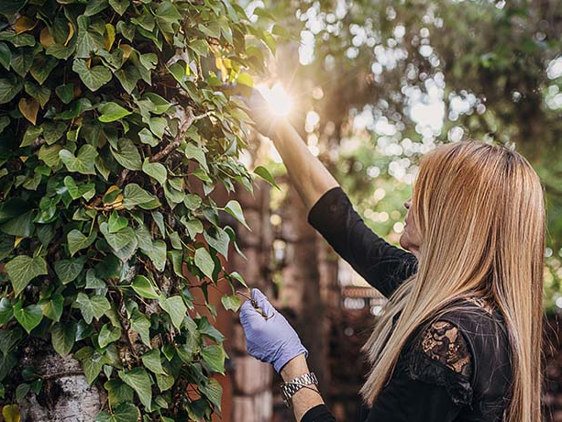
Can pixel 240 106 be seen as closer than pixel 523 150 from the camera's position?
Yes

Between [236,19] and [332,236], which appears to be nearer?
[236,19]

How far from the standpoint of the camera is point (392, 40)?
17.1 ft

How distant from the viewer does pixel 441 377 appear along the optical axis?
1582 millimetres

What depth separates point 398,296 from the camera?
2.07 m

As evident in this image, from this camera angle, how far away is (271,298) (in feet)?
17.6

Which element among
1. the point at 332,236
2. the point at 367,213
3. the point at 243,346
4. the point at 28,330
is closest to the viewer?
the point at 28,330

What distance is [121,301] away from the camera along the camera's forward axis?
148cm

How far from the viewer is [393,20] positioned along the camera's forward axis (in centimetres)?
488

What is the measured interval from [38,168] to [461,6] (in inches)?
172

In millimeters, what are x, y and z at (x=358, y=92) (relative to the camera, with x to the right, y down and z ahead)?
(689, -1049, 6231)

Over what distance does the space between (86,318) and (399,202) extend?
568 inches

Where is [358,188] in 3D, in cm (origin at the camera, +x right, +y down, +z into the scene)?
(82, -24, 743)

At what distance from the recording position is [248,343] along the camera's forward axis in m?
1.82

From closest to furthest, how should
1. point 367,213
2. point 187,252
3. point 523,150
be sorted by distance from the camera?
point 187,252 < point 523,150 < point 367,213

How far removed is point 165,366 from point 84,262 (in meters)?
0.29

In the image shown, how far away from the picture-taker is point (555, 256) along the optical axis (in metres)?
8.98

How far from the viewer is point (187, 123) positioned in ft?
5.31

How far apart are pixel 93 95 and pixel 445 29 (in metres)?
4.43

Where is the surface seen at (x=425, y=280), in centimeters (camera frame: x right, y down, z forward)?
(37, 18, 181)

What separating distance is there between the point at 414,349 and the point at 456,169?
1.59 feet

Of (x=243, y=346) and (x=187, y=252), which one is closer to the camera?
(x=187, y=252)

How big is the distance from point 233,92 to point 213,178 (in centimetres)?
44
